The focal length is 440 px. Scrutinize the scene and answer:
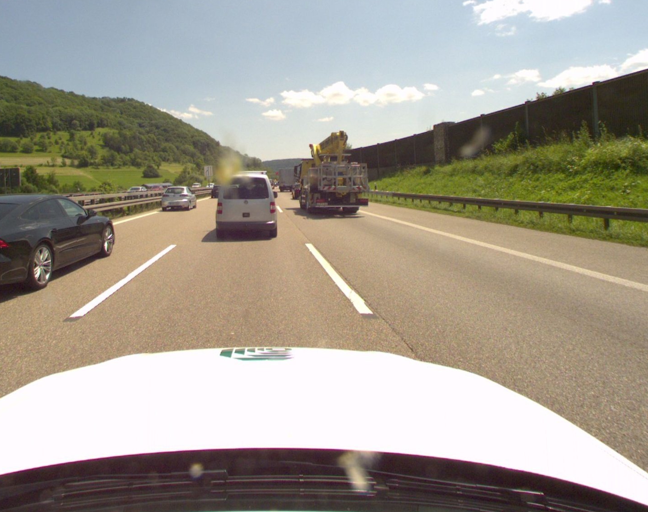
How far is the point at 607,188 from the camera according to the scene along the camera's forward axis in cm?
1749

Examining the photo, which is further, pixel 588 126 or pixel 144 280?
pixel 588 126

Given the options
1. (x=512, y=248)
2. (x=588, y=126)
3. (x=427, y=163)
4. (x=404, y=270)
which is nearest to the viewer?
(x=404, y=270)

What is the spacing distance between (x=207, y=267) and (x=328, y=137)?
14320 millimetres

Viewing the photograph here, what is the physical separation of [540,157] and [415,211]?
6.41 m

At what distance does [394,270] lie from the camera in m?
7.78

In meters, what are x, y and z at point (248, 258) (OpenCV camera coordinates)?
(-1.57, 0.06, 8.95)

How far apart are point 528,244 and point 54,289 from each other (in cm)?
994

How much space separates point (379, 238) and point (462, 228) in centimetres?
394

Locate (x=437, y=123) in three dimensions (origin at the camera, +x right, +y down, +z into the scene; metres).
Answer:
(9.24, -10.94, 37.59)

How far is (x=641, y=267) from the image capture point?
8.40 metres

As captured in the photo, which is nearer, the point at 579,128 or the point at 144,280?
the point at 144,280

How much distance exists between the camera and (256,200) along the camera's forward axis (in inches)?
454

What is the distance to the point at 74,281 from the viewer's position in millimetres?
6663

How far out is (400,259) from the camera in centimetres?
891

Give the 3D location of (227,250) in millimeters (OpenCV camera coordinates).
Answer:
(-2240, -115, 9899)

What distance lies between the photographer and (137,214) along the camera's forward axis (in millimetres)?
21381

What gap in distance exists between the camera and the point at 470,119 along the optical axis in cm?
3308

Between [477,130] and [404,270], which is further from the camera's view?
[477,130]

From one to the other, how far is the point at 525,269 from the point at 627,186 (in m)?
11.3

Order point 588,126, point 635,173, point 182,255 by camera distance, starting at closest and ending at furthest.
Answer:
1. point 182,255
2. point 635,173
3. point 588,126

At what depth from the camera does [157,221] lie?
17227mm

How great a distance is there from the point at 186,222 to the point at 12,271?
1199 centimetres
